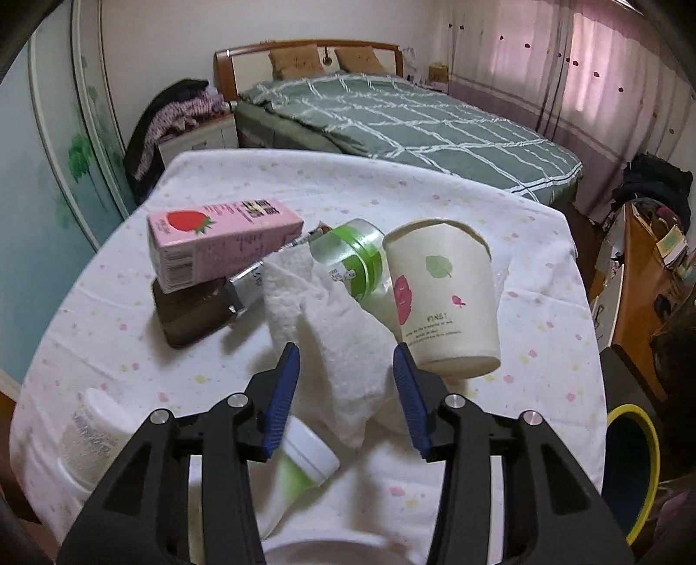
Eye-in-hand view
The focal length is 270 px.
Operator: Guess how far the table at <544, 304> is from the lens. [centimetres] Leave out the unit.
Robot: 21.1
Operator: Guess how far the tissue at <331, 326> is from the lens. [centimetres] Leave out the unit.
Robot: 12.5
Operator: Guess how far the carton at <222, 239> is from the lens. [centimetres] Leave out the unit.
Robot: 16.4
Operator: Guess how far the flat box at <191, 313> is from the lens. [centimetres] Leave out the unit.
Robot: 16.8
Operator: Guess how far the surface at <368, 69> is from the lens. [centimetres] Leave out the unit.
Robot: 191.4
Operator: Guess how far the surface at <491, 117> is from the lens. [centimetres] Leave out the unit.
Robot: 154.6
